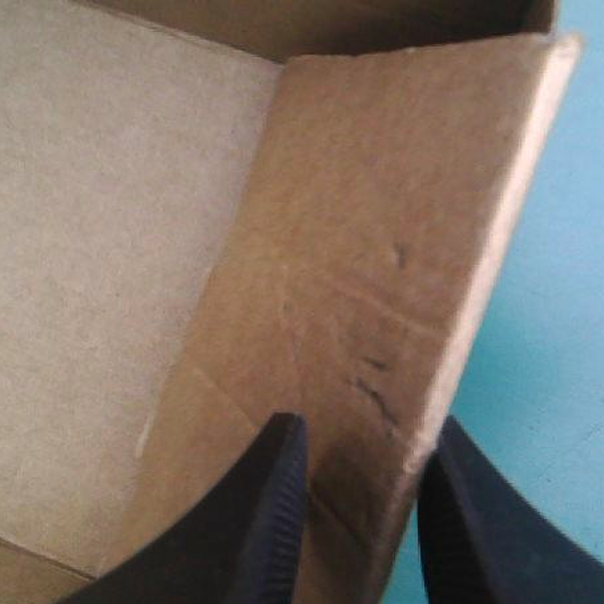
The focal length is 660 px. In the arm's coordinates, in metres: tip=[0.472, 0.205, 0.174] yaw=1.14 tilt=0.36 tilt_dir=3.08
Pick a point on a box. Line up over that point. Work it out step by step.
Box: at (198, 236)
Where the gripper would land: (362, 461)
Error right in the image ~ -0.062 m
Error up in the image ~ 0.045 m
Image right, in the arm's axes = (cos(yaw), sin(yaw)) = (cos(1.14), sin(1.14)) = (0.418, 0.909)
Image up, in the arm's axes = (-sin(yaw), cos(yaw)) = (-0.909, 0.418)
Move = error right * image right + error up * image up = -0.062 * (0.418, 0.909) + 0.045 * (-0.909, 0.418) = (-0.067, -0.038) m
New position = tip + move = (0.472, 0.205) + (-0.067, -0.038) = (0.405, 0.167) m
Distance to move = sqrt((-0.067)**2 + (-0.038)**2) = 0.077 m
Lined up before moving (within 0.02 m)? 0.077 >= 0.02, so no
